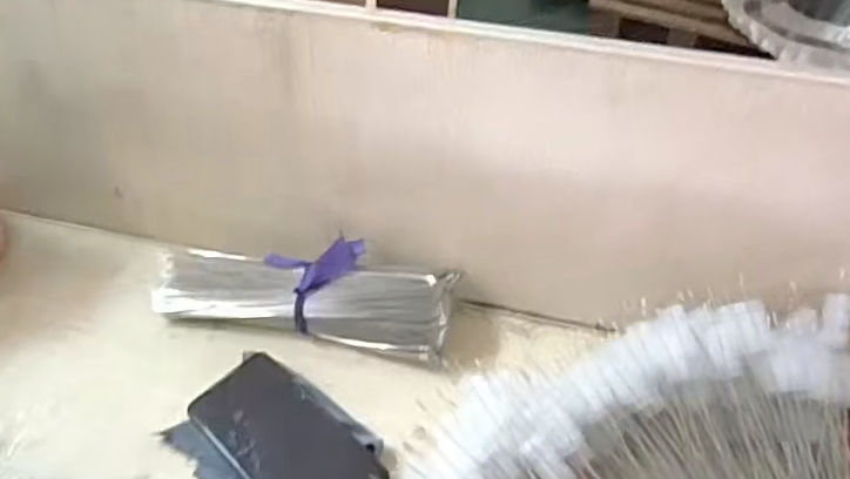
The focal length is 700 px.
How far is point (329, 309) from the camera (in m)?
0.59
